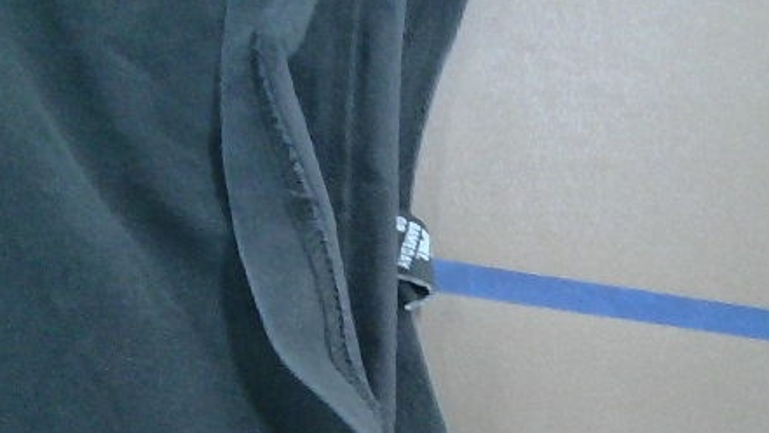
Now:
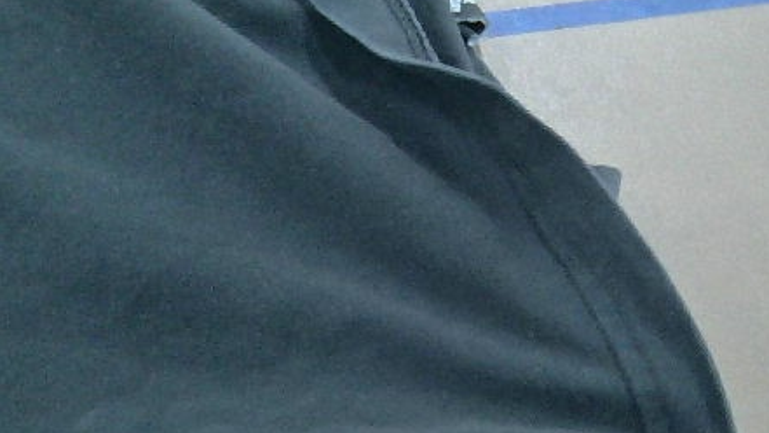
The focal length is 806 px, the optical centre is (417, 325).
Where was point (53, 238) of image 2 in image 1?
out of view
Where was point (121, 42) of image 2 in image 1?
[4, 218]
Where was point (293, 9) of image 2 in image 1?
[218, 229]
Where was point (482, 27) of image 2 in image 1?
[427, 292]
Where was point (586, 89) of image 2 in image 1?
[518, 388]
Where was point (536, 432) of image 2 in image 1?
out of view
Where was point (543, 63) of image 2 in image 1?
[483, 342]
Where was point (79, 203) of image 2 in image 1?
out of view
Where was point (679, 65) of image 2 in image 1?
[625, 386]
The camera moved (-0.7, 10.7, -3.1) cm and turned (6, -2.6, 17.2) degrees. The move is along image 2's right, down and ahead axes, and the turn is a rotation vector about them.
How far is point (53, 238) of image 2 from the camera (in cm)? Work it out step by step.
Same point in image 1: out of view, so can't triangulate
Depth ≈ 21.9 cm
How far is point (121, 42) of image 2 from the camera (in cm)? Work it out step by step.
Same point in image 1: (4, 218)
Lens distortion: small
With the camera's turn undone = (4, 218) rotated by (-6, 2.6, -17.2) degrees = (49, 421)
Shift in y = 421 − 42 = 379 px
Pixels from centre = 421 − 325 = 96 px
Depth = (focal length × move down − pixels from centre × move ahead) ÷ shift = (806 × 10.7 − 96 × (-3.1)) ÷ 379 = (8624.2 − (-297.6)) ÷ 379 = 8921.8 ÷ 379 = 23.5 cm
